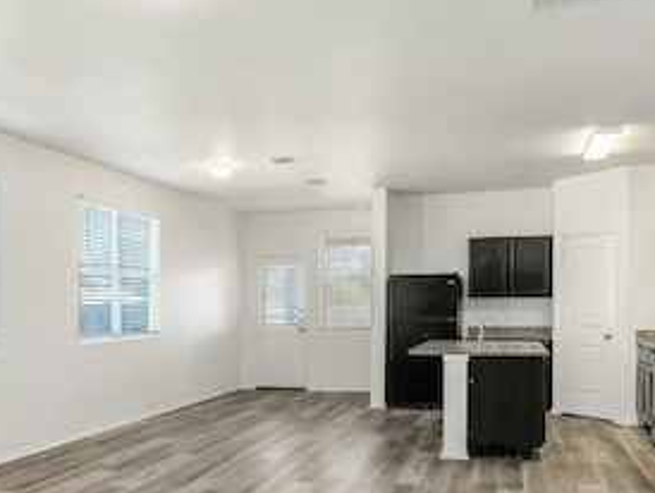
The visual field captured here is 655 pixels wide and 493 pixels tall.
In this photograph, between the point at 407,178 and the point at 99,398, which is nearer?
the point at 99,398

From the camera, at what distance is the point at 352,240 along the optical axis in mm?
10829

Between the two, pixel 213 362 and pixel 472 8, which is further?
pixel 213 362

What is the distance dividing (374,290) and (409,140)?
298cm

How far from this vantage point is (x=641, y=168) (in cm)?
839

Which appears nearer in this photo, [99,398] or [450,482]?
[450,482]

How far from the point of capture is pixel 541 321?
31.4ft

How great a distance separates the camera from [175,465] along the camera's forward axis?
5.74 m

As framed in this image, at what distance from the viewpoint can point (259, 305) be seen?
434 inches

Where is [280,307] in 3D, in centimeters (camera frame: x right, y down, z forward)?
(-67, 88, 1102)

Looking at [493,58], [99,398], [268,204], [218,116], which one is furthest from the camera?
[268,204]

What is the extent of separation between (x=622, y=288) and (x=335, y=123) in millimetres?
3893

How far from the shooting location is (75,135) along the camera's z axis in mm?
6262

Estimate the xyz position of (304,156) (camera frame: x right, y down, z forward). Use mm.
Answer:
(-227, -781, 7348)

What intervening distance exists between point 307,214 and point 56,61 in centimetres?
664

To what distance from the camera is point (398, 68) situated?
4.84 m

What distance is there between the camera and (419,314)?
9.48 m

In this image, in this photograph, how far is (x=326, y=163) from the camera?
25.3 ft

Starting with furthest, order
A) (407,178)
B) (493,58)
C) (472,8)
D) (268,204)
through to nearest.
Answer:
(268,204)
(407,178)
(493,58)
(472,8)

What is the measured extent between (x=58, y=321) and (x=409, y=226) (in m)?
4.92

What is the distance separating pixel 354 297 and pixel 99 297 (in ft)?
13.8

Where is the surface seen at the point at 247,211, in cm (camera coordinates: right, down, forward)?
(-113, -44, 1097)

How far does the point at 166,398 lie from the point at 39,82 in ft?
15.3
